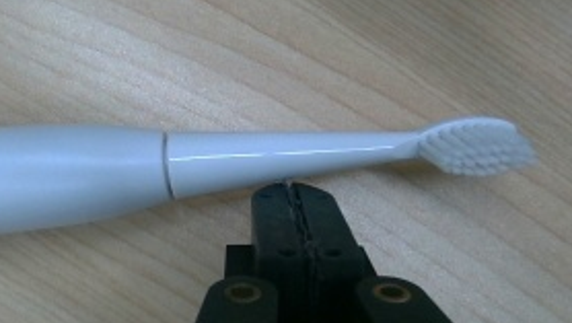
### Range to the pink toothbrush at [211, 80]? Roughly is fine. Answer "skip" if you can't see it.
skip

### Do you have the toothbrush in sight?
yes

